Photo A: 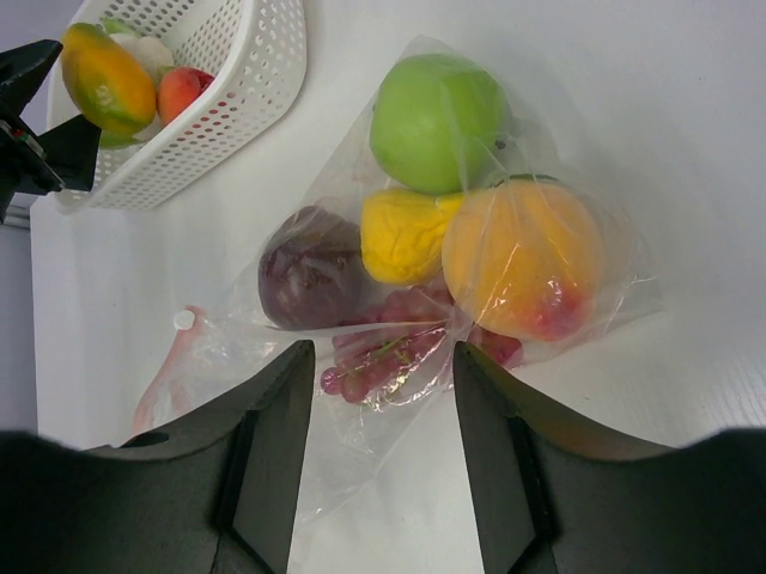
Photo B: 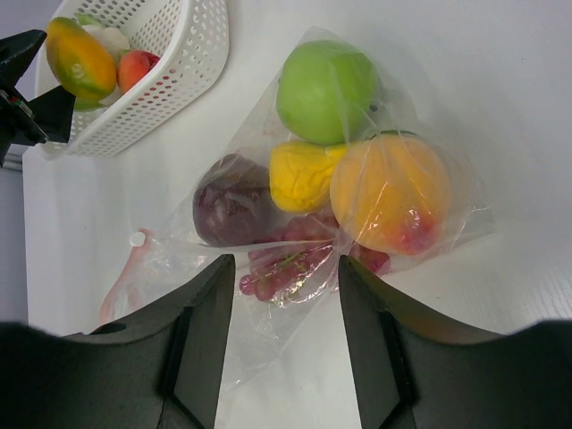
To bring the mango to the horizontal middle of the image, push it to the right.
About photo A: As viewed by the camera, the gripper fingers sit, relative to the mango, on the right.
